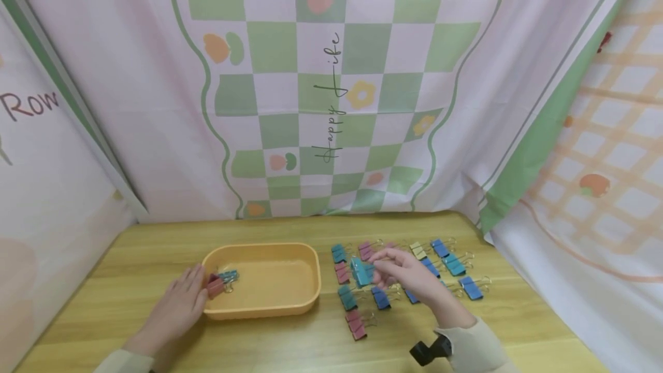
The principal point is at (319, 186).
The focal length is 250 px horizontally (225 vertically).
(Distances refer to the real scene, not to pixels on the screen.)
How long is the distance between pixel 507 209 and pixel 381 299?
0.39 meters

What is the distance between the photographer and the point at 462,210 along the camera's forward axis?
0.77m

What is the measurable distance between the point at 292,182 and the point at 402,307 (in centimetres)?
39.9

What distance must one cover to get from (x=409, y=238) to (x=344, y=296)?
257 millimetres

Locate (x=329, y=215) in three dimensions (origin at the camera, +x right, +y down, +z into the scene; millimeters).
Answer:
(32, 99, 760)

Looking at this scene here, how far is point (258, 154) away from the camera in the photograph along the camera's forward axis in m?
0.57

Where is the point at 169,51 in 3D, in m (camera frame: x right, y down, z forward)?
(-0.254, -0.254, 0.420)

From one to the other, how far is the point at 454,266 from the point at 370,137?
1.294 ft

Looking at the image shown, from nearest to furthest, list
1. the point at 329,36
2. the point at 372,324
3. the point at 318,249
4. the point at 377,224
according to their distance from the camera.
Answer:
the point at 329,36 → the point at 372,324 → the point at 318,249 → the point at 377,224

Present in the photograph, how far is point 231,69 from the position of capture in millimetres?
448

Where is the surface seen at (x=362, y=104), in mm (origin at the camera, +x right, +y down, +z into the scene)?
(88, -186, 507)

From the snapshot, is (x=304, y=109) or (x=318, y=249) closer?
(x=304, y=109)

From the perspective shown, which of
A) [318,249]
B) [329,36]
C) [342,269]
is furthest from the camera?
[318,249]

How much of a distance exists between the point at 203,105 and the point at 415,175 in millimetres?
534

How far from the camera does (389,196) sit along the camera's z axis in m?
0.70

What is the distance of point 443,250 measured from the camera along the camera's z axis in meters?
0.63

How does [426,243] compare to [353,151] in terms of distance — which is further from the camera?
[426,243]

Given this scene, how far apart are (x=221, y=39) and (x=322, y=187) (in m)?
0.41

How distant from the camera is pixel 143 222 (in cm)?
69.4

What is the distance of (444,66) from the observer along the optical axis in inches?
19.22

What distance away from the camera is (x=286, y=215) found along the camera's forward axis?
0.73 meters

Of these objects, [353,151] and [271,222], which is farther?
[271,222]

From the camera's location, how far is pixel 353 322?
0.48m
